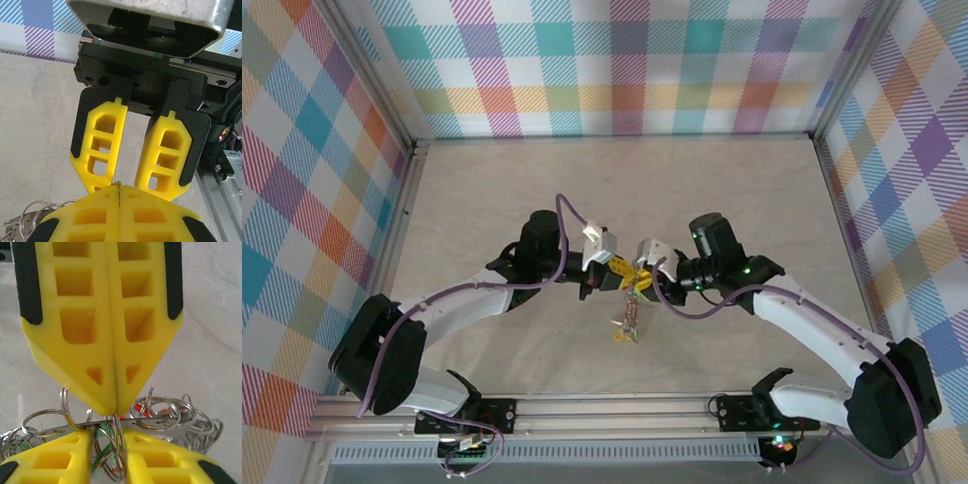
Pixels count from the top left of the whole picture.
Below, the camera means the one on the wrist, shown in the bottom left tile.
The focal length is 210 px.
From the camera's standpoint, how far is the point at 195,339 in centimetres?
33.2

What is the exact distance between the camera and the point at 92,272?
0.062 m

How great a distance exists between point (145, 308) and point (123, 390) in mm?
28

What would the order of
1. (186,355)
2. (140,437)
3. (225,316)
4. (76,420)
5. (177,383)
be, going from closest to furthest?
1. (140,437)
2. (76,420)
3. (177,383)
4. (186,355)
5. (225,316)

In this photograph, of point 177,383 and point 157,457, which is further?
point 177,383

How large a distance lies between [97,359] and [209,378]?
269 mm

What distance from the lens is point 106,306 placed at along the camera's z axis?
65mm

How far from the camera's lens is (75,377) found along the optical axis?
0.205 ft

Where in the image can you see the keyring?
[149,420]

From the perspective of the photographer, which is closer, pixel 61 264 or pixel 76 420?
pixel 61 264

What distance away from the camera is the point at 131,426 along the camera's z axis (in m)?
0.103

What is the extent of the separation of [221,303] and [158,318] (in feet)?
1.178

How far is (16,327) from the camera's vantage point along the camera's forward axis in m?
0.330

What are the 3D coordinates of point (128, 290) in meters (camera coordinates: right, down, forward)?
(0.003, -0.025, 0.071)

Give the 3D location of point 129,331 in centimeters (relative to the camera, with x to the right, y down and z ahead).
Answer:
(0.3, -1.1, 7.5)

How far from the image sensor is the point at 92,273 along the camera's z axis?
0.062 metres

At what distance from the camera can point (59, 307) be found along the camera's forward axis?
0.197 ft
